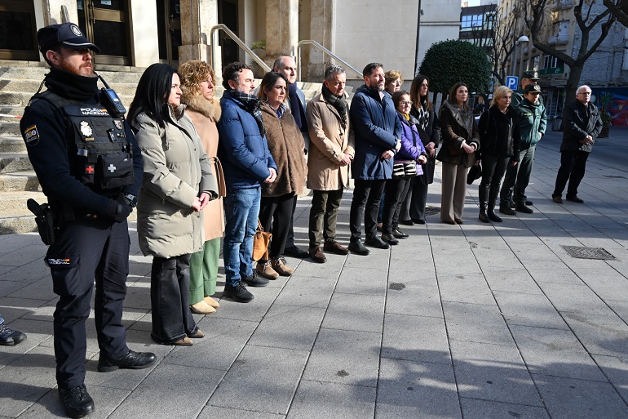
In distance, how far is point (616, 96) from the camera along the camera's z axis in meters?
42.1

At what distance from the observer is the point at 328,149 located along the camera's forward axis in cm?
532

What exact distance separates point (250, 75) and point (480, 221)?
4.71m

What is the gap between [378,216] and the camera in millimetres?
7203

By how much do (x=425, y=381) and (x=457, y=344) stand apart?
613 mm

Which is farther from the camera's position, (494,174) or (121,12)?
(121,12)

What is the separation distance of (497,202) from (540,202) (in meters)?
0.78

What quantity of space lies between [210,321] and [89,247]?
4.88 feet

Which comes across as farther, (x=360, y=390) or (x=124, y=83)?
(x=124, y=83)

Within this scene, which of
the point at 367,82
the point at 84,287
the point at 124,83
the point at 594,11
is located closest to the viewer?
the point at 84,287

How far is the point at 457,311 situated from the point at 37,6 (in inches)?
454

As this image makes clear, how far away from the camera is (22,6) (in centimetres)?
1174

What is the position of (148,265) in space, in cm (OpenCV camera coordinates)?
(-177, 59, 530)

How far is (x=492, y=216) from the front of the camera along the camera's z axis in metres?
7.62

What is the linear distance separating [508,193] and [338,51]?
43.4 ft

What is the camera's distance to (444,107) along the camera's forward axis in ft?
23.3

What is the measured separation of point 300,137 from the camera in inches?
196

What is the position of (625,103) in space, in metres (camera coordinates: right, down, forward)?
(25.89, -8.82, 41.16)

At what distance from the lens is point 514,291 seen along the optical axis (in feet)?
15.3

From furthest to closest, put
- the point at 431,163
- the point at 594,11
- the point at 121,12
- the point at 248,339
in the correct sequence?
the point at 594,11 > the point at 121,12 > the point at 431,163 > the point at 248,339

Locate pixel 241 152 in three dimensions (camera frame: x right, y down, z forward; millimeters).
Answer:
(-607, -480, 4160)

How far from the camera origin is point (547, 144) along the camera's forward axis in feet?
76.8

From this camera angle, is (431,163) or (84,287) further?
(431,163)
